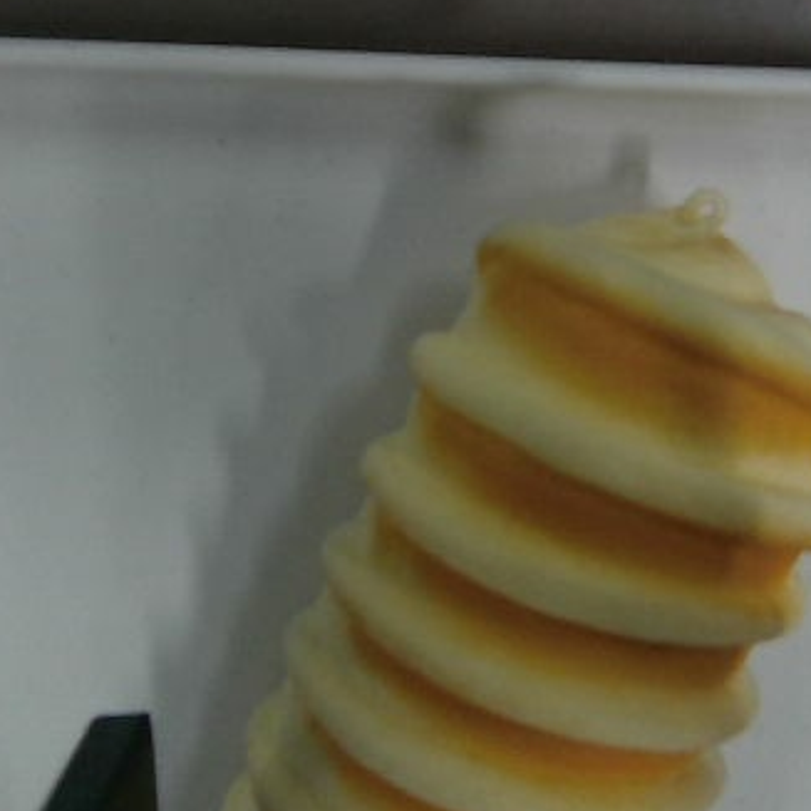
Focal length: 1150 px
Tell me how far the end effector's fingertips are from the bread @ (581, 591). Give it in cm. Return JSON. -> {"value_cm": 3.3}
